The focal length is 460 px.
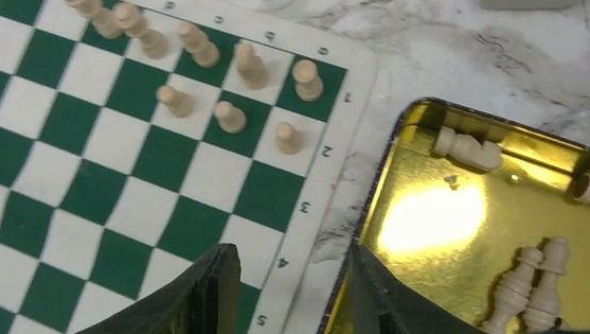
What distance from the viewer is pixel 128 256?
295 millimetres

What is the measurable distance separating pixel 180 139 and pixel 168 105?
2.5 cm

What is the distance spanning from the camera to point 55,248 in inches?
11.93

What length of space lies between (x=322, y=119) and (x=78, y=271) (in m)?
0.186

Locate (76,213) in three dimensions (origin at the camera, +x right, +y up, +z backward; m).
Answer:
(-0.144, -0.031, -0.305)

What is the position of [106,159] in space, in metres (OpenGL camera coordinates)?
(-0.125, 0.005, -0.310)

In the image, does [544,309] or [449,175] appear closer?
[544,309]

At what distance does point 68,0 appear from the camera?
0.282 meters

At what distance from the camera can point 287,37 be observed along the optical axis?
0.308 metres

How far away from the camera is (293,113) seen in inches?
11.70

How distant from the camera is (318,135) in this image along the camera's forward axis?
0.959ft

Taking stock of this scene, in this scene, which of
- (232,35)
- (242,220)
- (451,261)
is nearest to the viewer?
(451,261)

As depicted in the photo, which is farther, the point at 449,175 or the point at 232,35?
the point at 232,35

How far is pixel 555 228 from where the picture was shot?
261 millimetres

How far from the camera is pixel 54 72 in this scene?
327 mm

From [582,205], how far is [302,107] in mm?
177

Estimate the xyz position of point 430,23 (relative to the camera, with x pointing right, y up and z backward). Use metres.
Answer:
(0.087, 0.091, -0.297)

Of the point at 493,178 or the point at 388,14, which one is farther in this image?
the point at 388,14

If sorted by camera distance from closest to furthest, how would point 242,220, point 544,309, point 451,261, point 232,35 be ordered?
point 544,309, point 451,261, point 242,220, point 232,35

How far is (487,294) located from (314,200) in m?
0.116

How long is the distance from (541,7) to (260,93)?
18.5cm

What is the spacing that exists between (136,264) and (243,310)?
0.248 feet

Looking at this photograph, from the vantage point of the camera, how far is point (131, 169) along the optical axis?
0.306m
